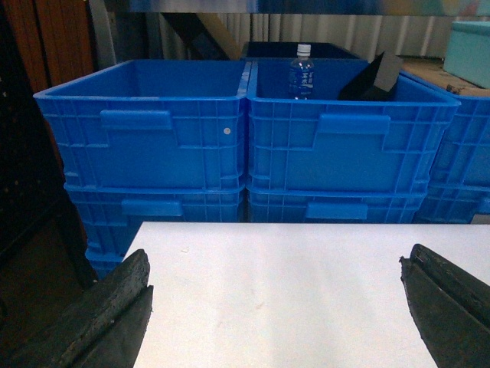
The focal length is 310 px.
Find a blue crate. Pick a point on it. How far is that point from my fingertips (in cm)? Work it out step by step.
Where the fingertips would meet: at (279, 260), depth ≈ 10.0 cm
Blue crate: at (140, 123), depth ≈ 45.0 cm
Ahead = object depth - fingertip depth = 45.0 - 10.0 = 35.0 cm
Right of the fingertips ≈ -17.2 cm
Down from the fingertips ≈ -12.0 cm
Distance = √(ahead² + right² + down²) = √(35.0² + (-17.2)² + (-12.0)²) = 40.8 cm
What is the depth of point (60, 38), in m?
0.775
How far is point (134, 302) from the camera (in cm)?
9.0
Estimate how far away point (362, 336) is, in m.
0.356
